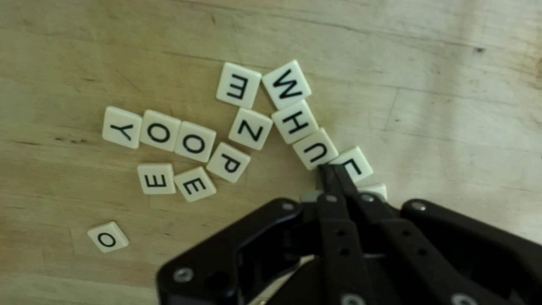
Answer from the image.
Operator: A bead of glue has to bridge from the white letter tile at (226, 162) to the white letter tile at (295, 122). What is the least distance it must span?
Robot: 2.1 centimeters
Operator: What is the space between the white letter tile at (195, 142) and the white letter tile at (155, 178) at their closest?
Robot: 1.0 centimeters
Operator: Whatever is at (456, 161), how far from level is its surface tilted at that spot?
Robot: 0°
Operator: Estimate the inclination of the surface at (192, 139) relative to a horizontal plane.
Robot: 1°
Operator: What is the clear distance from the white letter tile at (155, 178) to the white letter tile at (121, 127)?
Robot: 1.1 centimeters
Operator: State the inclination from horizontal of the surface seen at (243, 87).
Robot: 1°
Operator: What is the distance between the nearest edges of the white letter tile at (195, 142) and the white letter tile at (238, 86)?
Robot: 1.7 centimeters
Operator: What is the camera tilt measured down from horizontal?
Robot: 64°
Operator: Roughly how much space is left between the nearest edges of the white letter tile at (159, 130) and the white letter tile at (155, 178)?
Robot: 0.9 centimeters
